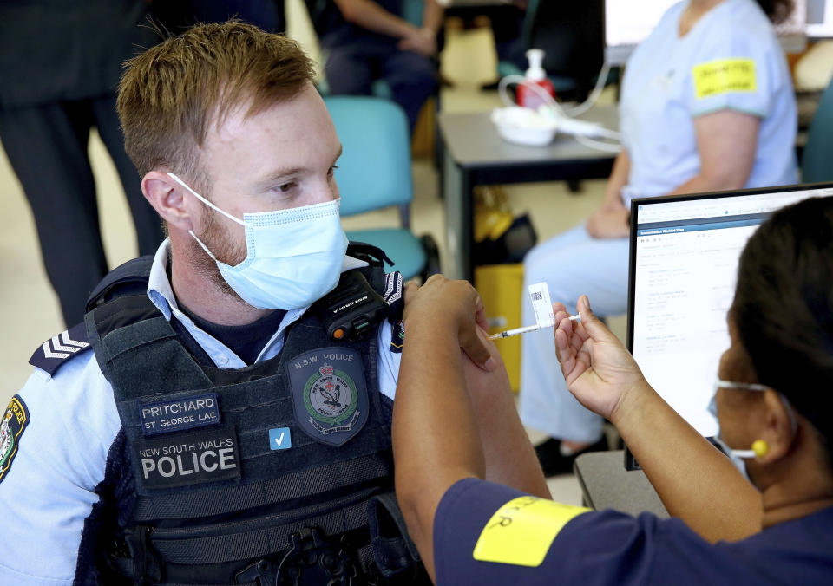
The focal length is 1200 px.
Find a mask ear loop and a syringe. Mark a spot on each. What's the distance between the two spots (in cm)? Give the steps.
Mask ear loop: pixel (209, 205), depth ≈ 109.6 cm
Syringe: pixel (524, 329), depth ≈ 109.1 cm
Gap across the image ≈ 30.9 cm
Depth gap = 109.6 − 109.1 = 0.5 cm
Total distance = √(gap across the image² + depth gap²) = √(30.9² + 0.5²) = 30.9 cm
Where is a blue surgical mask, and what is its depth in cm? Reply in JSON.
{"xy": [284, 254], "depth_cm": 109.5}
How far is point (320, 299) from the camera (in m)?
1.122
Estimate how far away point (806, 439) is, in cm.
82.0
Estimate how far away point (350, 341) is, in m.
1.089
